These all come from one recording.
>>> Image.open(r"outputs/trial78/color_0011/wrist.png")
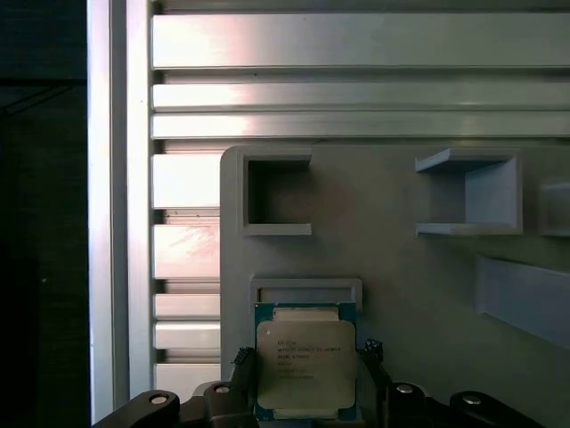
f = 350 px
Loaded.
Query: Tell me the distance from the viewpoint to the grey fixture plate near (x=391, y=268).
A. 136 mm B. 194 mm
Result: B.
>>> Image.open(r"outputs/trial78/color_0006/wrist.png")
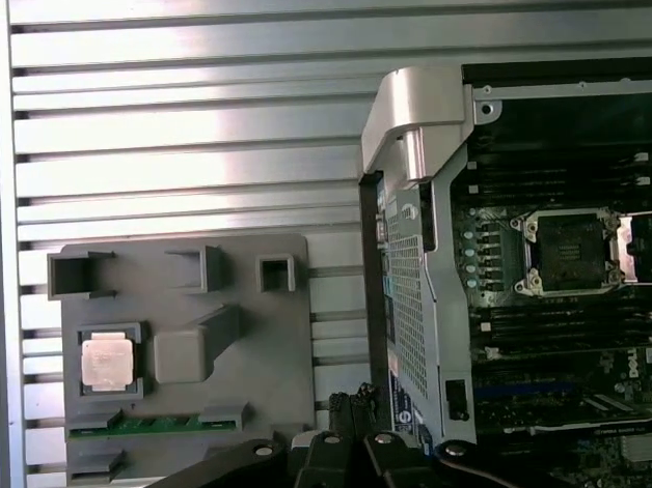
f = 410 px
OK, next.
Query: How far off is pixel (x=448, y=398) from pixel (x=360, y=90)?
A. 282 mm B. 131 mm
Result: A.
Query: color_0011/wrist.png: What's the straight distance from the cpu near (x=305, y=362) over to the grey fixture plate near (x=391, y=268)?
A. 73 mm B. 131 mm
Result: A.
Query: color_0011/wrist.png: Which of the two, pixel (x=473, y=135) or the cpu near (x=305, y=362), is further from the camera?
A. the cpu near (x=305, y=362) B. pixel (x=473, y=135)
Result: B.
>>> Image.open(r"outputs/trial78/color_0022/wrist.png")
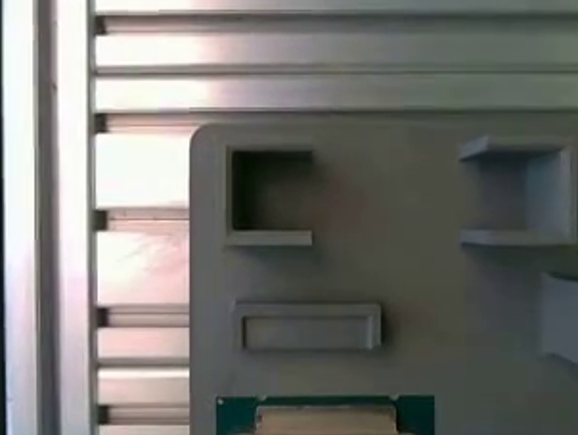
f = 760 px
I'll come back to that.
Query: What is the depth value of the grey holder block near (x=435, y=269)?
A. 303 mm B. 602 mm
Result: A.
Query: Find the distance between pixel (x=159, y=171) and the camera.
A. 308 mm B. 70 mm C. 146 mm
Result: A.
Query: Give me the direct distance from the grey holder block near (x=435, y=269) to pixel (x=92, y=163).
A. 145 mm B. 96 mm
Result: A.
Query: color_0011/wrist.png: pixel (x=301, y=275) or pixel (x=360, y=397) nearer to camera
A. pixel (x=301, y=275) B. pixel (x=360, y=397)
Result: B.
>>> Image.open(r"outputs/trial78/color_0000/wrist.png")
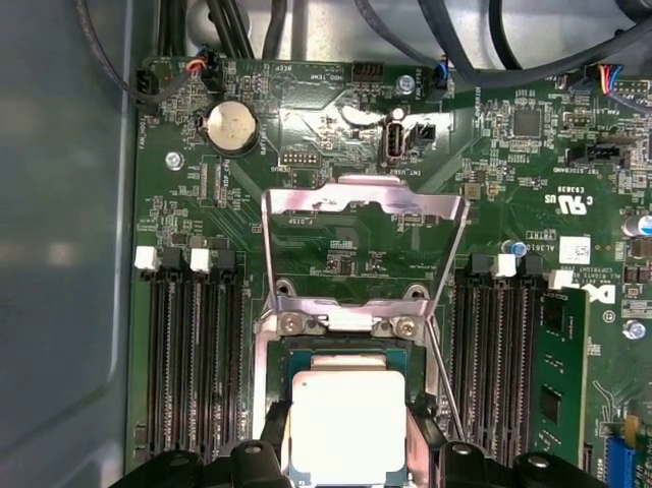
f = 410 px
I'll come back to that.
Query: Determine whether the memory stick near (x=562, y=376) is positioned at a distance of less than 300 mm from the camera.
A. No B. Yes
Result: B.
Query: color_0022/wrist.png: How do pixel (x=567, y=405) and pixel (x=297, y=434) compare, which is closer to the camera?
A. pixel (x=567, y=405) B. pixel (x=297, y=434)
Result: B.
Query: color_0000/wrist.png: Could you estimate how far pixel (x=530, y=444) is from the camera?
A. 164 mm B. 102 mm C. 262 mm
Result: A.
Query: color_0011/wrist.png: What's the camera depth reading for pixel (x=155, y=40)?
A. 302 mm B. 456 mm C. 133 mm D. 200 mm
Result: D.
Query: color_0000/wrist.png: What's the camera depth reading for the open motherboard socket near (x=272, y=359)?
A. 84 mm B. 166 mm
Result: B.
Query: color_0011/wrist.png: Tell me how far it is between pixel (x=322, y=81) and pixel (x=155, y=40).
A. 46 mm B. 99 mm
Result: B.
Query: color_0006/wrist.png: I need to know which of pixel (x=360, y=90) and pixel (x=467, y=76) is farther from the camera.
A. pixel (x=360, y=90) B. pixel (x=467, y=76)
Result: A.
